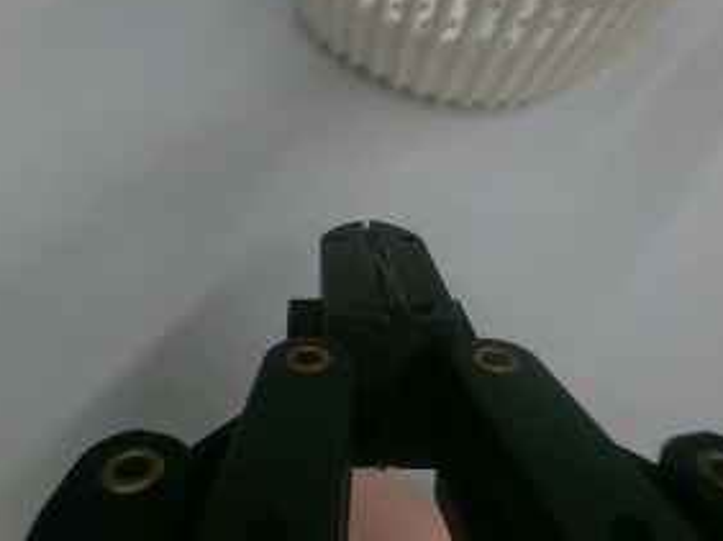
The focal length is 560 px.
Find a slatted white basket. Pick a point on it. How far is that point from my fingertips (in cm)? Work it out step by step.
Where the fingertips would meet: at (365, 270), depth ≈ 11.4 cm
Slatted white basket: at (478, 14), depth ≈ 14.0 cm
Ahead = object depth − fingertip depth = 14.0 − 11.4 = 2.6 cm
Right of the fingertips ≈ 3.1 cm
Down from the fingertips ≈ -6.3 cm
Total distance = √(ahead² + right² + down²) = √(2.6² + 3.1² + (-6.3)²) = 7.5 cm
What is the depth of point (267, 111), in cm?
17.8
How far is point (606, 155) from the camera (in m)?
0.175
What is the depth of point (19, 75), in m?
0.181
